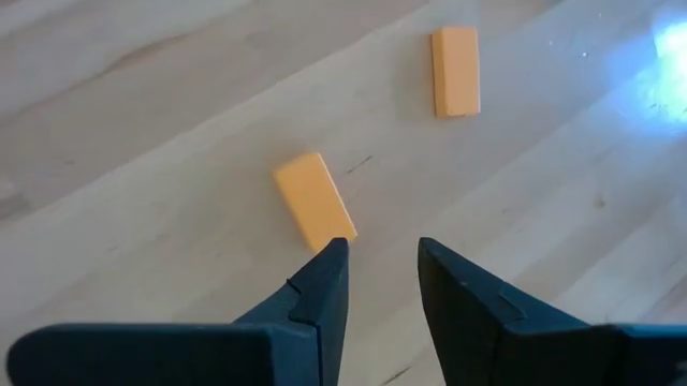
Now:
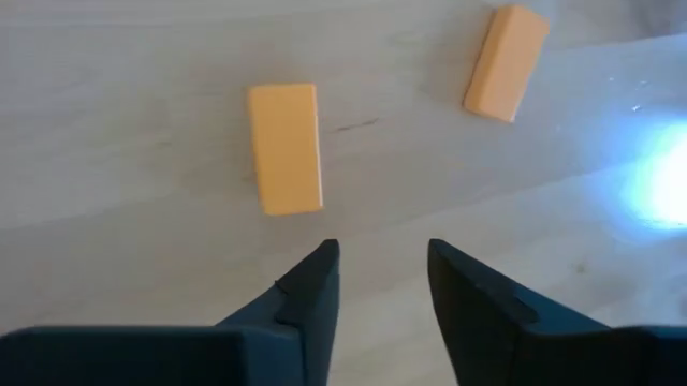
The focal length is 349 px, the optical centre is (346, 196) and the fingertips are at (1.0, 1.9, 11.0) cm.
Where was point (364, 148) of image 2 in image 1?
[372, 179]
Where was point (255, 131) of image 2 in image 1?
[289, 201]
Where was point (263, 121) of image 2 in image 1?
[292, 192]
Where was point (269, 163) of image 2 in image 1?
[307, 219]
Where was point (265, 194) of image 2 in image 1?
[311, 240]
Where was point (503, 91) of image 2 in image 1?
[462, 92]
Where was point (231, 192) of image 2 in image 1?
[286, 249]
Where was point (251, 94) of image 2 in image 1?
[277, 178]
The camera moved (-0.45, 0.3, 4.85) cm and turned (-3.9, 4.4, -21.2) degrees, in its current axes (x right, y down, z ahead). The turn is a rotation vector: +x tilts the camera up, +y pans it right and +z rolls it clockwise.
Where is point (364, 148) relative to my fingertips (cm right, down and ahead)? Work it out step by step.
Match in image 1: (372, 179)
Lens distortion: small
With the camera's turn undone = (372, 179) rotated by (3.9, -4.4, 21.2) degrees = (355, 161)
Parallax in y = 161 − 148 = 13 px
Pixels from centre = 161 − 196 = -35 px
Depth = (focal length × move down − pixels from centre × move ahead) / parallax = (349 × 0.3 − (-35) × 4.85) / 13 = (104.7 − (-169.75)) / 13 = 274.45 / 13 = 21.1 cm
Right of the camera = (x − centre x) × depth / focal length = (364 − 346) × 21.1 / 349 = 1.1 cm
Down from the camera = (y − centre y) × depth / focal length = (148 − 196) × 21.1 / 349 = -2.9 cm
From the fingertips = (right, down, depth) − fingertips = (1.1, -2.9, 21.1) − (1.0, 1.9, 11.0) = (0.1, -4.8, 10.1) cm
Is that point where the fingertips would close? no
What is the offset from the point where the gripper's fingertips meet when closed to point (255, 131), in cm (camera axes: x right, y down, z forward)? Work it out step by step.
Match in image 1: (289, 201)
Lens distortion: small
With the camera's turn undone = (289, 201) rotated by (3.9, -4.4, 21.2) degrees = (268, 151)
Parallax in y = 151 − 131 = 20 px
Pixels from centre = 151 − 196 = -45 px
Depth = (focal length × move down − pixels from centre × move ahead) / parallax = (349 × 0.3 − (-45) × 4.85) / 20 = (104.7 − (-218.25)) / 20 = 322.95 / 20 = 16.1 cm
Right of the camera = (x − centre x) × depth / focal length = (255 − 346) × 16.1 / 349 = -4.2 cm
Down from the camera = (y − centre y) × depth / focal length = (131 − 196) × 16.1 / 349 = -3.0 cm
From the fingertips = (right, down, depth) − fingertips = (-4.2, -3.0, 16.1) − (1.0, 1.9, 11.0) = (-5.2, -4.9, 5.1) cm
Is that point where the fingertips would close? no
